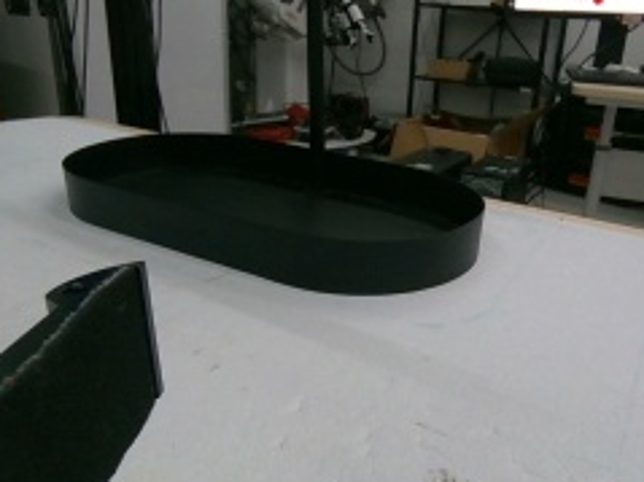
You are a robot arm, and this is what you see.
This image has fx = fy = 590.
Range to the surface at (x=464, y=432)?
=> 19.9 centimetres
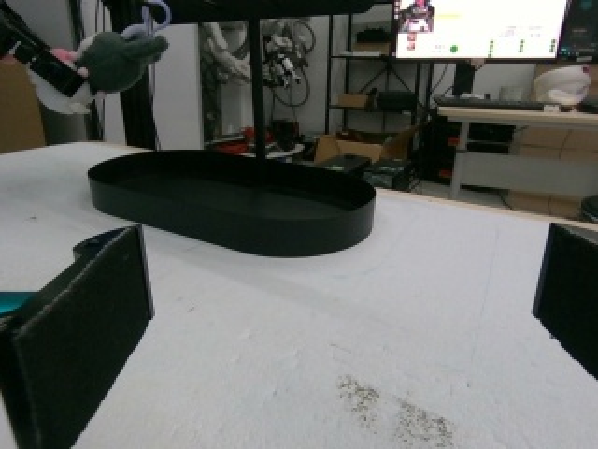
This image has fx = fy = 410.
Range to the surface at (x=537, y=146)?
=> 218.7 centimetres
